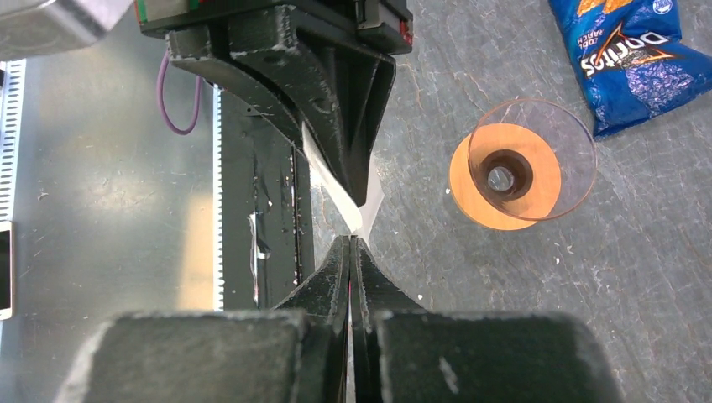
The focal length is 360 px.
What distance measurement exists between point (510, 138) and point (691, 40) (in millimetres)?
413

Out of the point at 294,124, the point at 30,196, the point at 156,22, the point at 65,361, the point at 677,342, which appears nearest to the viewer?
the point at 156,22

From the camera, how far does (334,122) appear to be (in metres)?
0.149

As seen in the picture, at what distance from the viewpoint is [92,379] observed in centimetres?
3.1

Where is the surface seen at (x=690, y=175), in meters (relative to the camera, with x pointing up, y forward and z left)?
(0.039, 0.522, -0.490)

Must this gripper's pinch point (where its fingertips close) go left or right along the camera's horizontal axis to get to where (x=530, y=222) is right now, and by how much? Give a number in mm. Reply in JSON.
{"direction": "right", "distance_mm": 189}

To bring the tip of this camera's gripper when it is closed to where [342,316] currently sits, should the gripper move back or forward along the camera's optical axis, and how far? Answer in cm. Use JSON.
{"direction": "back", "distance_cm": 7.6}

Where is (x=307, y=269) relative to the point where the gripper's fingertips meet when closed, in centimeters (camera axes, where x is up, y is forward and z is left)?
(-8.3, 39.4, 6.8)

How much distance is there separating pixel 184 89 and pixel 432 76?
0.410 m

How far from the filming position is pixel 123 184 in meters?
0.582

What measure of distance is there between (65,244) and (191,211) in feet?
0.698

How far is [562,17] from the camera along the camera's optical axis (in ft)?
1.802

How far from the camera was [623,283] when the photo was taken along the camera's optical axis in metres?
0.507

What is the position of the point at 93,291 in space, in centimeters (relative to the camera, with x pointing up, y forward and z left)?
(-13.9, 55.7, 40.6)

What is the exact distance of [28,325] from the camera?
1.825 feet

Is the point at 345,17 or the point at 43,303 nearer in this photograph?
the point at 345,17

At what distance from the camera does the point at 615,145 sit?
1.760ft

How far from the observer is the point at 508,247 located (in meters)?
0.525

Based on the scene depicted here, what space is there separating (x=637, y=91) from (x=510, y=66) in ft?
0.581

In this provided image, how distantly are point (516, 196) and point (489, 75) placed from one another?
0.262 m

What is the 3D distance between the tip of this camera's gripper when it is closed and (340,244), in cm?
1.7

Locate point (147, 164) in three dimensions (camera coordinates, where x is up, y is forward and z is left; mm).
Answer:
(61, 585, 337)

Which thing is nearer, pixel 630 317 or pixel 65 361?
pixel 630 317

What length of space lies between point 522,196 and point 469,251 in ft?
0.520

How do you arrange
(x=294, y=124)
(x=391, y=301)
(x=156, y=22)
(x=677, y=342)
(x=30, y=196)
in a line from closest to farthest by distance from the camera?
(x=391, y=301) < (x=156, y=22) < (x=294, y=124) < (x=677, y=342) < (x=30, y=196)

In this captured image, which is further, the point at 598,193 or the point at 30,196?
the point at 30,196

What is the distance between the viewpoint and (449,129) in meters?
0.559
